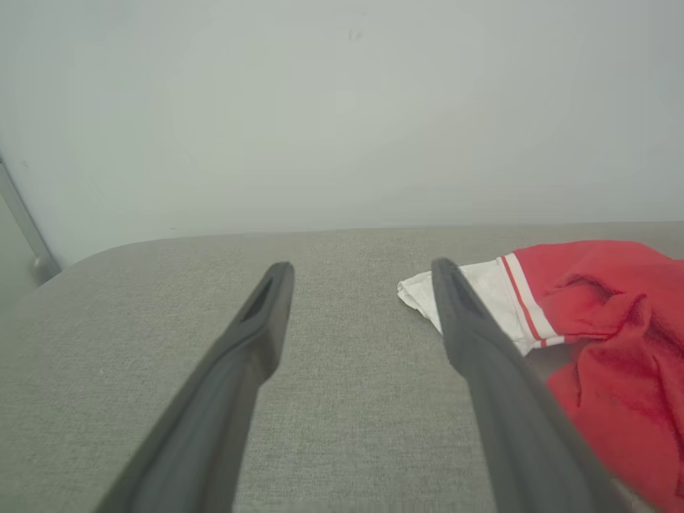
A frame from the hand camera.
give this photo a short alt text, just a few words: gripper reaching over a grey surface
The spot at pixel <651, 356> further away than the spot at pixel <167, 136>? Nope.
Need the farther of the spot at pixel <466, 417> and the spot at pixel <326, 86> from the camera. spot at pixel <326, 86>
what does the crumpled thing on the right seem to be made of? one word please fabric
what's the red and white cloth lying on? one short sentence the red and white cloth is lying on a grey surface.
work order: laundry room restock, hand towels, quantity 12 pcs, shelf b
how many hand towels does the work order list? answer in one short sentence the work order lists 12 pcs of hand towels.
